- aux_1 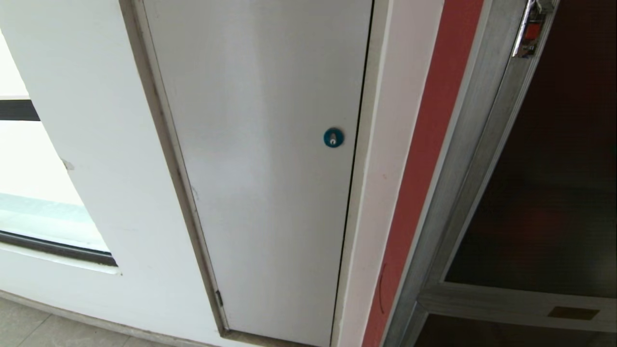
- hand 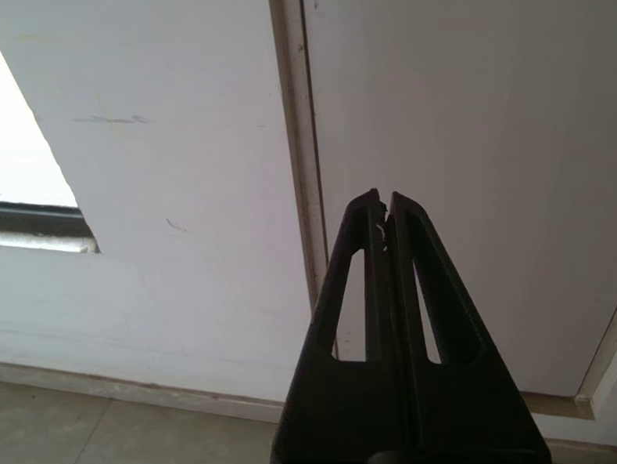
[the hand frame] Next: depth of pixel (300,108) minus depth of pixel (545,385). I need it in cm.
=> -29.1 cm
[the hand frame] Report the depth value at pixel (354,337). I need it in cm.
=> 96.7 cm
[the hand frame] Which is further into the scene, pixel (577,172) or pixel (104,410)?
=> pixel (104,410)
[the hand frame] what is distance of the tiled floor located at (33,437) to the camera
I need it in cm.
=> 129.6 cm
